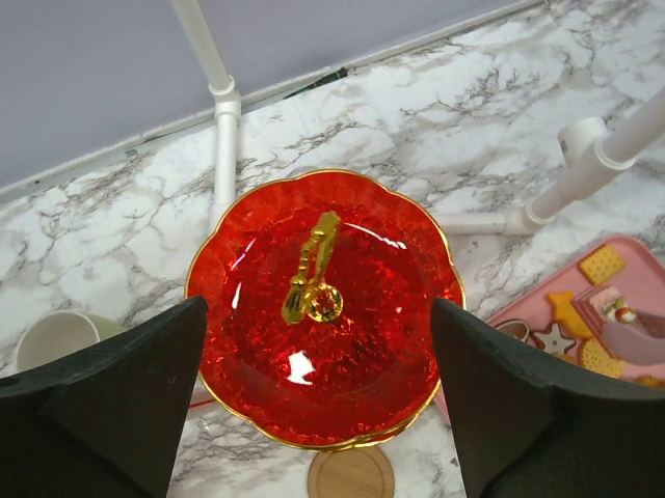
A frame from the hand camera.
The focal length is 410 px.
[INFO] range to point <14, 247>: 515mm.
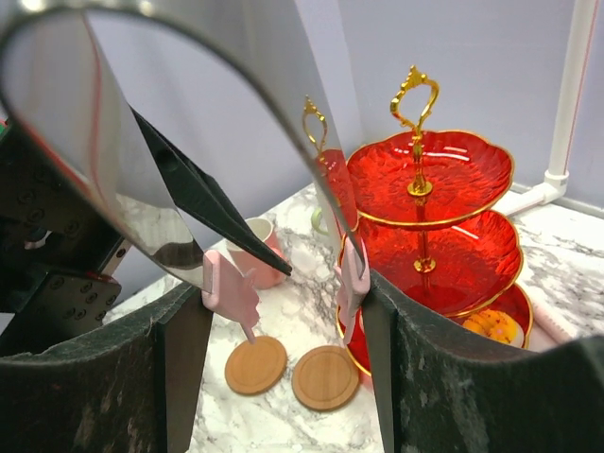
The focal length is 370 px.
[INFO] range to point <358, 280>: 124mm.
